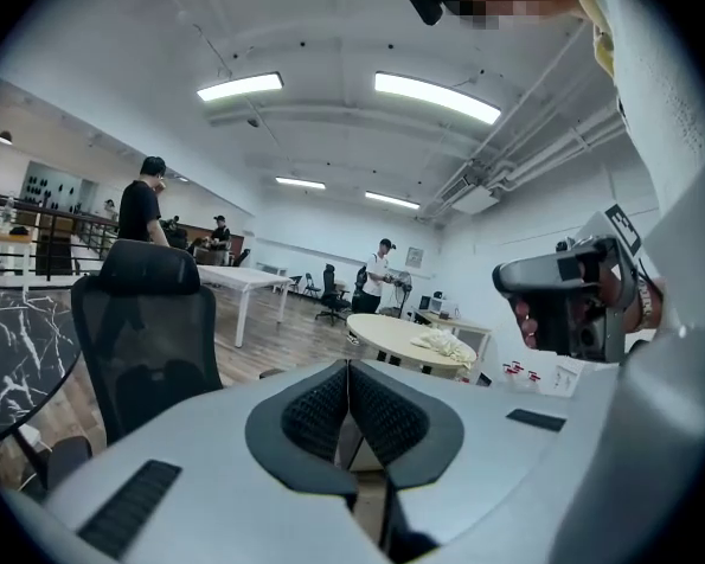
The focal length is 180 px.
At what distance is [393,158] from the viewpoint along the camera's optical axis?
3263 mm

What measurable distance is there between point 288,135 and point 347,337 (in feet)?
14.372

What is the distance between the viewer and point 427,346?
3.716ft

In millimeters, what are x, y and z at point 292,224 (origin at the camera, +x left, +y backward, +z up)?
(1977, -5462, 1880)

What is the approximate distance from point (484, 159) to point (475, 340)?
331.8cm

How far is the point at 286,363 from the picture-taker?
1916mm

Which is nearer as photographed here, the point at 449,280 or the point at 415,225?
the point at 449,280

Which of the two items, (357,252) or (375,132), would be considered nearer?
(375,132)

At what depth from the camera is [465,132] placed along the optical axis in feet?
6.883

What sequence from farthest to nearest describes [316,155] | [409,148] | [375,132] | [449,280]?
[449,280]
[316,155]
[409,148]
[375,132]

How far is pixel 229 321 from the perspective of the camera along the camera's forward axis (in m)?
2.429

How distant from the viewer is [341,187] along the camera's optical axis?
16.115ft

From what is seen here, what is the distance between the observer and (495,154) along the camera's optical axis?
2.082 metres

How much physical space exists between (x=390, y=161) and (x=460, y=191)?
1.626m

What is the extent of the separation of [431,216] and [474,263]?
6.940ft

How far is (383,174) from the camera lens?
3937 mm

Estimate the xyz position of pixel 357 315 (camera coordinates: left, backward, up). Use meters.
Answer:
(-0.045, -1.668, -0.319)

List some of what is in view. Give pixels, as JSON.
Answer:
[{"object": "chair", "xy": [146, 329]}]
